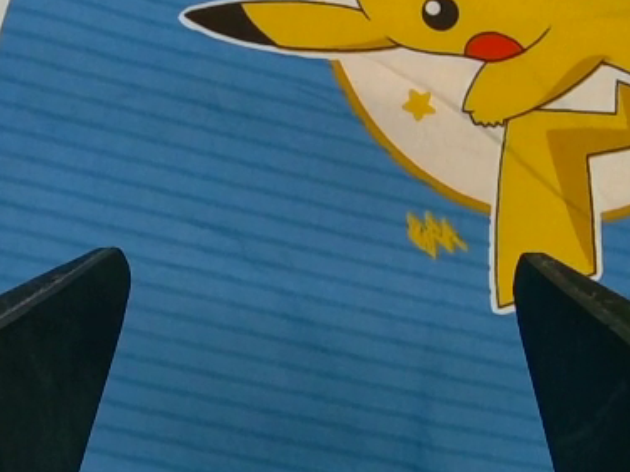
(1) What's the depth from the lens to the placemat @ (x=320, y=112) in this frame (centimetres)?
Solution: The placemat @ (x=320, y=112) sits about 32.3 cm away.
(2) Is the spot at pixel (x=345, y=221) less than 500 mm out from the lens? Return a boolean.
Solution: True
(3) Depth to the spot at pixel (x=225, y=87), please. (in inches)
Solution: The camera is 12.6 in from the spot at pixel (x=225, y=87).
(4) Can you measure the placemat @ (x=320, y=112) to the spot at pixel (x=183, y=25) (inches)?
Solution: The distance is about 3.2 in.
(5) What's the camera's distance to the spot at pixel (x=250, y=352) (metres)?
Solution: The camera is 0.320 m from the spot at pixel (x=250, y=352).
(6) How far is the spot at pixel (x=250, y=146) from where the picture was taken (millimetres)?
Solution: The camera is 322 mm from the spot at pixel (x=250, y=146).
